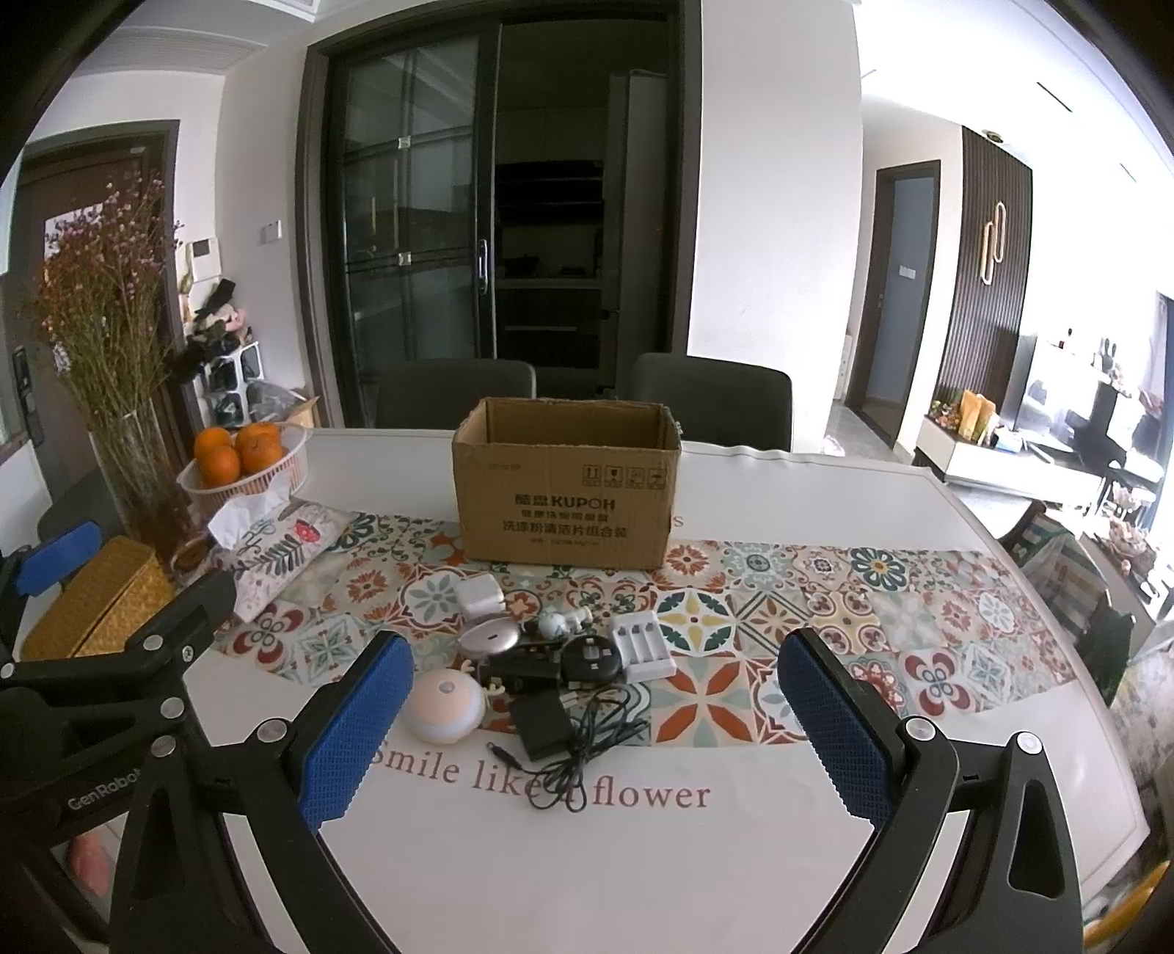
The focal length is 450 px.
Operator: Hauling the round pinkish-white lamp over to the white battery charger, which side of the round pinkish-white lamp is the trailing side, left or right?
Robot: left
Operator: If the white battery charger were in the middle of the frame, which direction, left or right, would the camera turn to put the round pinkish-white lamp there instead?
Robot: left
